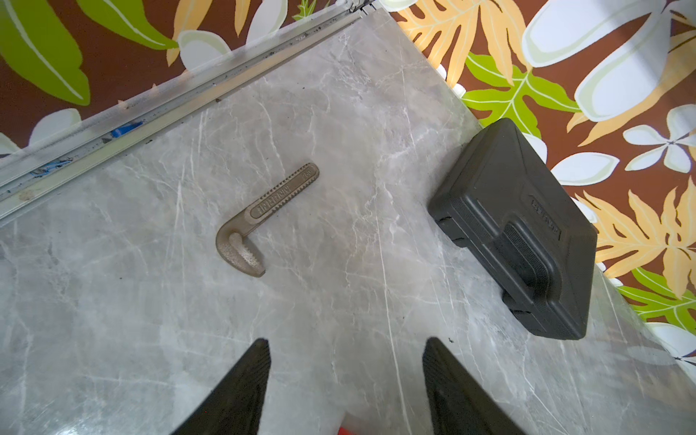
<question>fingers to the bronze metal wrench hook @ (261, 216) how far</question>
<answer>approximately 155mm</answer>
